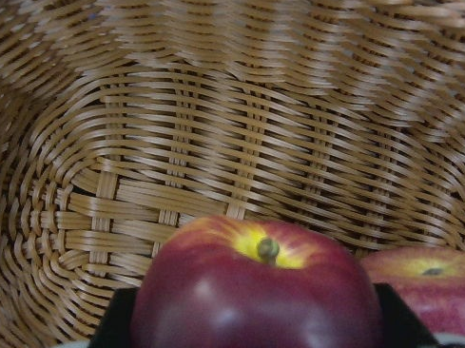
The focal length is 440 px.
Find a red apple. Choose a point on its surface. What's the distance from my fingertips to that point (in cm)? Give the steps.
Where the fingertips would meet: pixel (251, 301), depth ~ 16.0 cm
Red apple: pixel (247, 295), depth ~ 12.2 cm
Ahead = object depth - fingertip depth = 12.2 - 16.0 = -3.8 cm
Right of the fingertips ~ -0.4 cm
Down from the fingertips ~ -1.5 cm
Distance = sqrt(ahead**2 + right**2 + down**2) = sqrt((-3.8)**2 + (-0.4)**2 + (-1.5)**2) = 4.1 cm
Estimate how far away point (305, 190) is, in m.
0.221
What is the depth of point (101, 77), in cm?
21.3
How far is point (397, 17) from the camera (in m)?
0.171
